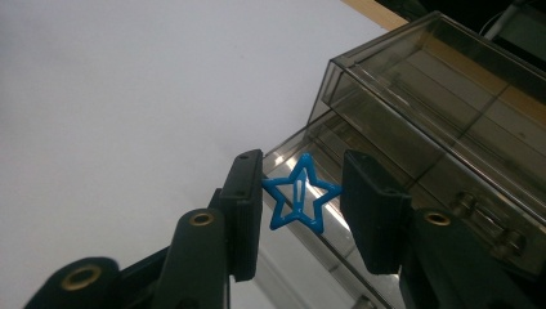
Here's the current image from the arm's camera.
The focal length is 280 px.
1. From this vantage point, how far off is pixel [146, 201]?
About 20.5 cm
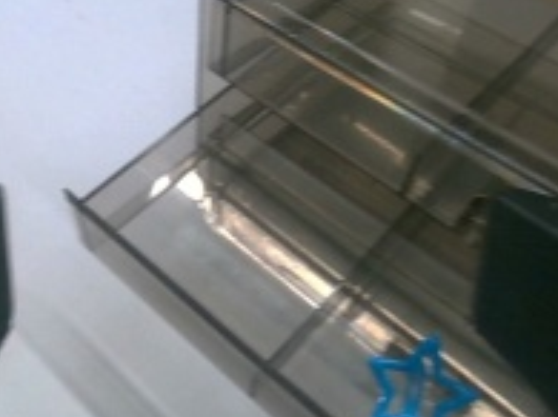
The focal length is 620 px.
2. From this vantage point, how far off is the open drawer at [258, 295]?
About 24.2 cm
